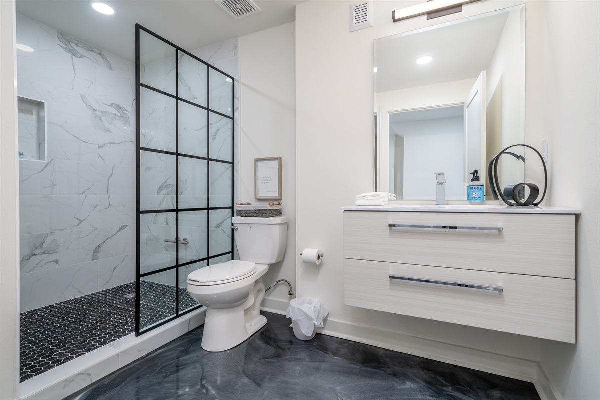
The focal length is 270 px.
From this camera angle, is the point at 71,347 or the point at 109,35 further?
the point at 109,35

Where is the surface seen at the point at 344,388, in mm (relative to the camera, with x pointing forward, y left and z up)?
(1385, -227, -959)

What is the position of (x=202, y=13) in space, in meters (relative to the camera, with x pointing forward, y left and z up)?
(2.12, 0.76, 1.45)

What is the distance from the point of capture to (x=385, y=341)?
5.78 feet

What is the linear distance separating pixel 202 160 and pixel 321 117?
3.26ft

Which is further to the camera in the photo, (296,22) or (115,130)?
(115,130)

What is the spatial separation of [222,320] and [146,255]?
0.65m

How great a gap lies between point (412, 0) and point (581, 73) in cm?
107

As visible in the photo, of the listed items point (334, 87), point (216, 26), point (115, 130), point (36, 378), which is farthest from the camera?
point (115, 130)

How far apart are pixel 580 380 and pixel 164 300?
2174mm

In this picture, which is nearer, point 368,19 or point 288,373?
point 288,373

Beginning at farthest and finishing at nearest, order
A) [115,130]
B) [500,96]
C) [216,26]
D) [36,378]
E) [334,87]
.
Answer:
[115,130] → [216,26] → [334,87] → [500,96] → [36,378]

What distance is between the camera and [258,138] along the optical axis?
7.88 feet

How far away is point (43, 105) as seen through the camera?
228 cm

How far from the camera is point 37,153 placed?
225cm

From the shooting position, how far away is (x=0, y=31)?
1152mm

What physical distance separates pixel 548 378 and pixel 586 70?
4.53ft

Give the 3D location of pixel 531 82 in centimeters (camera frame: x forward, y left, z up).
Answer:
(145, -123, 62)

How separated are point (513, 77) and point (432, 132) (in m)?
0.47

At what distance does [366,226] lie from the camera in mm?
1499

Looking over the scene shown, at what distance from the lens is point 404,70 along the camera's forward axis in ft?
5.73

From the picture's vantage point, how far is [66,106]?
2.42m

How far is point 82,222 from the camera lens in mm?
2523
